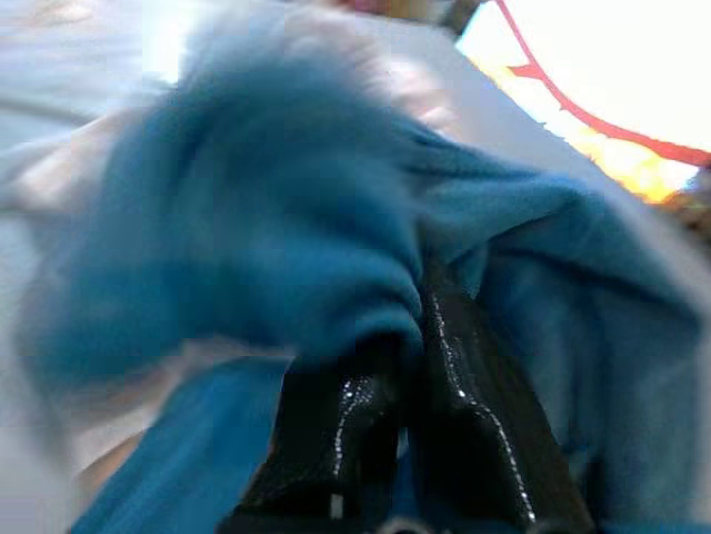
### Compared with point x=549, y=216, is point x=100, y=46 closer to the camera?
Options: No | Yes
No

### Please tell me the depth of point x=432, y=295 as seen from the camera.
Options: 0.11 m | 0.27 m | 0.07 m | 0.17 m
0.07 m

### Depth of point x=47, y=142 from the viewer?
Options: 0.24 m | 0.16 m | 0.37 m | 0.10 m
0.24 m

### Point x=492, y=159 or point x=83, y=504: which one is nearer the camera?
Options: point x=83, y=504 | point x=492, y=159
point x=492, y=159

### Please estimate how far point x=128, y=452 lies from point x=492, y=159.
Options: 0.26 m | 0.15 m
0.15 m

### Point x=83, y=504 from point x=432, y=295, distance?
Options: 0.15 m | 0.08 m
0.15 m

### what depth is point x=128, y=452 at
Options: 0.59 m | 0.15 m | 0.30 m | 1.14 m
0.15 m

